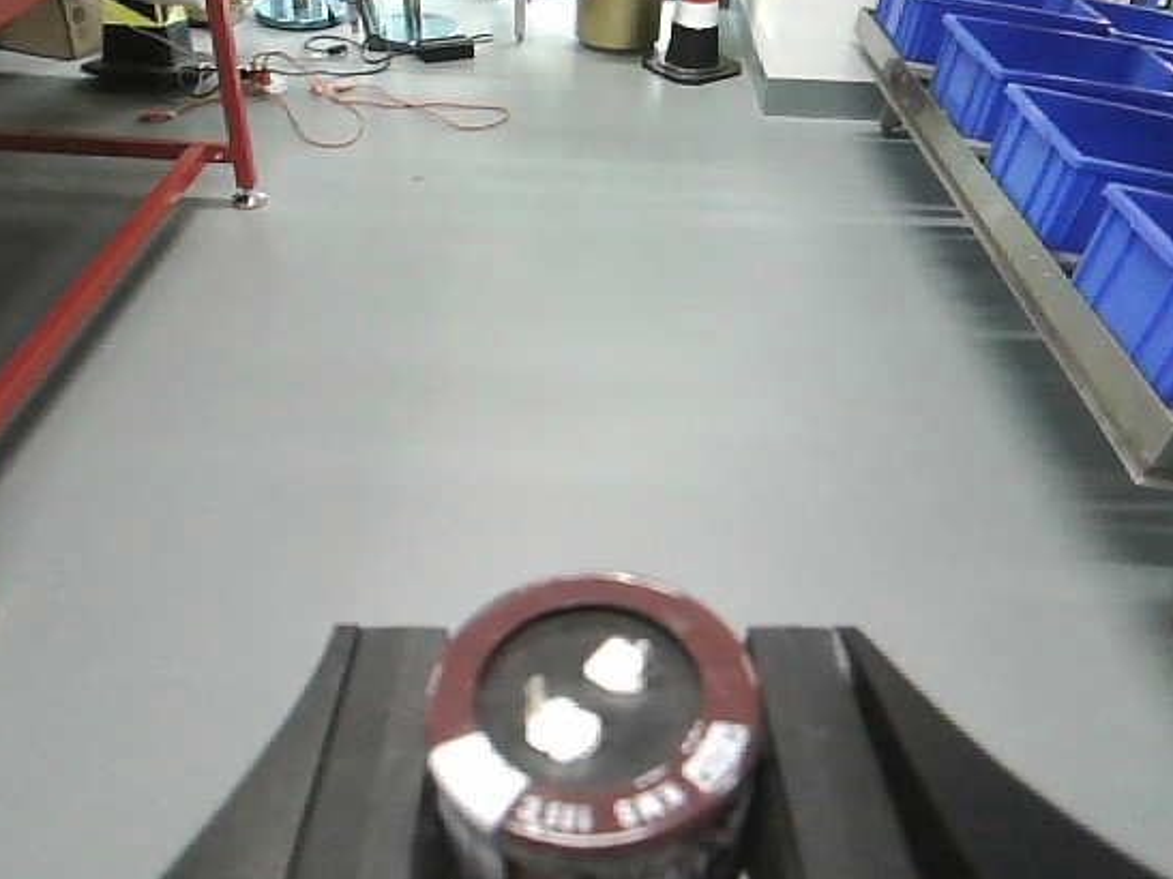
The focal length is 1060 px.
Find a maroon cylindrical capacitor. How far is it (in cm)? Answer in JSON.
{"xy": [592, 702], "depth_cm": 10.3}
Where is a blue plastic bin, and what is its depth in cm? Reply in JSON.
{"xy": [1064, 144], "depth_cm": 176.8}
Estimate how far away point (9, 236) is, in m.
2.372
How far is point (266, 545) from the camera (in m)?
1.638
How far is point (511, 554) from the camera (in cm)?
163.9
